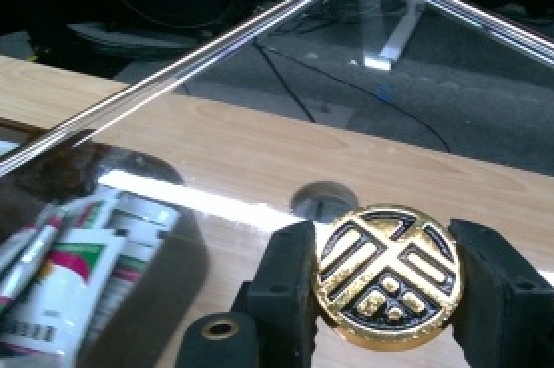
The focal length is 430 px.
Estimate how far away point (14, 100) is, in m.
0.38
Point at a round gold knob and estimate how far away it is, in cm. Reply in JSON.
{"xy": [387, 277], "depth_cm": 8.9}
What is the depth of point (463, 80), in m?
1.52
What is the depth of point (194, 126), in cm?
36.6
